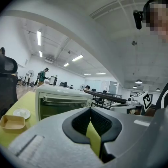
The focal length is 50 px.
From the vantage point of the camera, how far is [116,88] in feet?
14.84

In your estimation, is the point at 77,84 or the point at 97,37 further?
the point at 77,84

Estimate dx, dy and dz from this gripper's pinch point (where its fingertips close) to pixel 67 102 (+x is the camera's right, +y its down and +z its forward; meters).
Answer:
(-0.123, 0.063, 0.182)

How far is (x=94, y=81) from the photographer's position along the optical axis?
6.09 m

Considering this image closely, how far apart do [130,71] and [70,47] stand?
5.15 meters

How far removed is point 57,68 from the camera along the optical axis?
5441 millimetres

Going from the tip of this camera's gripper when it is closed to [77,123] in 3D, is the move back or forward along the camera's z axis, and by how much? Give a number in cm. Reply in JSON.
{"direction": "back", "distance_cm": 4.5}

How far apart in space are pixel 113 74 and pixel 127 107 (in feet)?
10.22

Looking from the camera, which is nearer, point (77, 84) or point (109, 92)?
point (109, 92)

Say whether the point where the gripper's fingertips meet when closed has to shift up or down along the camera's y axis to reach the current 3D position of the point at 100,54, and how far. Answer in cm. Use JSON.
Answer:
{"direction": "up", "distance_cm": 106.3}

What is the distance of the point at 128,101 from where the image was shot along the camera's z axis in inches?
7.10

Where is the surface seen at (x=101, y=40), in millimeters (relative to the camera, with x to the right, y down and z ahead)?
(576, -1549, 1348)

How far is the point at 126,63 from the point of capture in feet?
8.02

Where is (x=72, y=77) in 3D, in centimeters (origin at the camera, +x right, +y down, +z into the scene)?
(-148.1, -84.7, 619.8)

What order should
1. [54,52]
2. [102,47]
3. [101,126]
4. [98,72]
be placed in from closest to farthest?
[101,126]
[102,47]
[54,52]
[98,72]

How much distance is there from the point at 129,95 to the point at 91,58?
270.36 inches

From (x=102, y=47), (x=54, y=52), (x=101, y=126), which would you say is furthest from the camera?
(x=54, y=52)

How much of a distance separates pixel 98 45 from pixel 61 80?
5.52 metres

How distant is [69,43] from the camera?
8.691 ft

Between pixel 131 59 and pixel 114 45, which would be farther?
pixel 131 59

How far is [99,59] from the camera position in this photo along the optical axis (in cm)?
166.4

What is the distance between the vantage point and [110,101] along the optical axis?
9.412 feet

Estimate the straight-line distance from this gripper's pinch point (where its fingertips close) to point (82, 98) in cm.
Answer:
28.0

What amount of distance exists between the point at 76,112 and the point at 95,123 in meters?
0.04

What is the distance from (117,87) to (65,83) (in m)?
5.95

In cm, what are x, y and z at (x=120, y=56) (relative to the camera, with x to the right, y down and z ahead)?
(202.4, -161.0, 212.9)

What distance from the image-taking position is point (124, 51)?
176.8 centimetres
